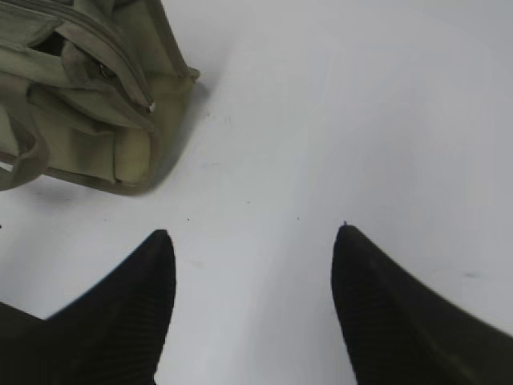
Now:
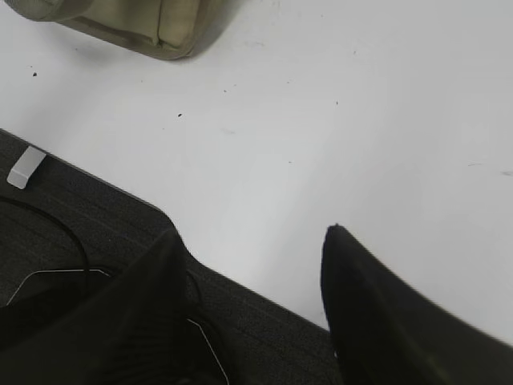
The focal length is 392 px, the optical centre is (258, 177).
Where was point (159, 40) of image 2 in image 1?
[117, 180]
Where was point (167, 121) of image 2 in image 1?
hidden
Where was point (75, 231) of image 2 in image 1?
hidden
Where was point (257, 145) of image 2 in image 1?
[222, 274]
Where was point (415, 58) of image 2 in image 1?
[363, 162]
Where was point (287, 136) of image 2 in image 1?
[250, 261]
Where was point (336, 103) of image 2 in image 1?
[293, 219]
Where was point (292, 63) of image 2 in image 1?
[248, 182]
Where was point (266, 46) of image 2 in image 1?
[222, 167]
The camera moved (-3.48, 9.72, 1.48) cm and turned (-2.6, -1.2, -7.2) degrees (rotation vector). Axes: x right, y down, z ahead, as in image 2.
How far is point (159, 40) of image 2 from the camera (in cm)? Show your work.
In image 1: (117, 180)
Lens distortion: small
With the camera's turn undone = (117, 180) rotated by (2.6, 1.2, 7.2) degrees = (128, 145)
Shift in y = 145 - 40 = 105 px
Pixels from centre = 145 - 177 = -32 px
Depth = (focal length × move down - pixels from centre × move ahead) / shift = (392 × 9.72 - (-32) × 1.48) / 105 = (3810.24 - (-47.36)) / 105 = 3857.6 / 105 = 36.7 cm
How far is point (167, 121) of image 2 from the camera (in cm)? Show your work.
In image 1: hidden, so can't triangulate
Depth by eye ≈ 36.2 cm
